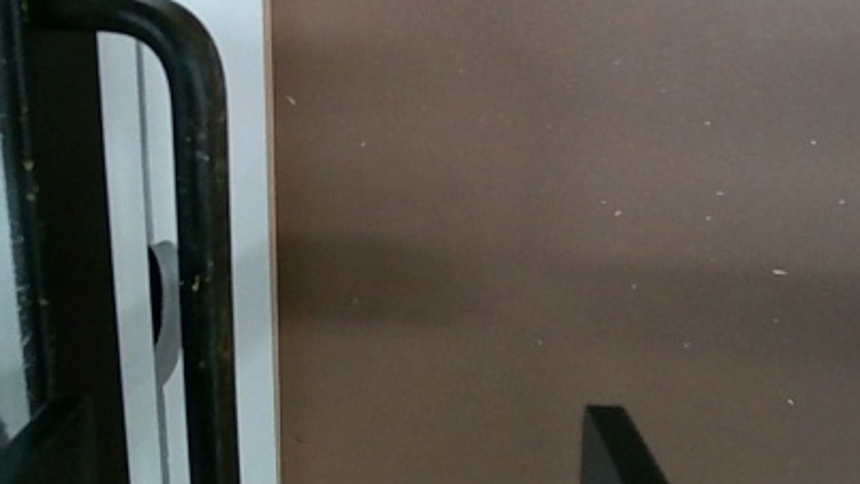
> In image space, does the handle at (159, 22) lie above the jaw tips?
yes
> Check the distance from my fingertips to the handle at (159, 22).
3.6 inches
